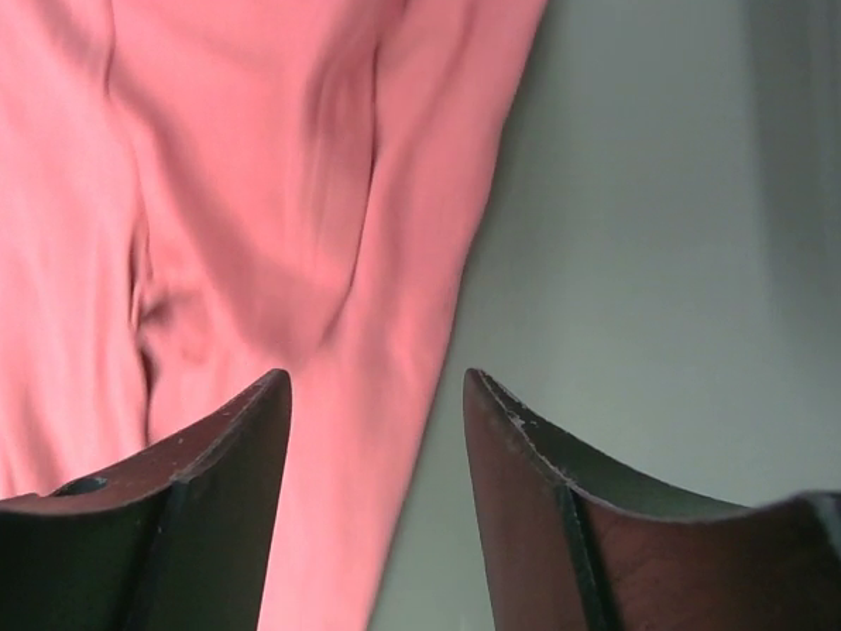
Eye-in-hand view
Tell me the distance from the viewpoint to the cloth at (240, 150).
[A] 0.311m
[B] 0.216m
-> [B] 0.216m
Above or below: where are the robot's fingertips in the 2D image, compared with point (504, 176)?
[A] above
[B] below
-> [B] below
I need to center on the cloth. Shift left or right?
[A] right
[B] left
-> [B] left
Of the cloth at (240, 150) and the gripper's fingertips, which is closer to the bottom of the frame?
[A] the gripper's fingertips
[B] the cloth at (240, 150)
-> [A] the gripper's fingertips
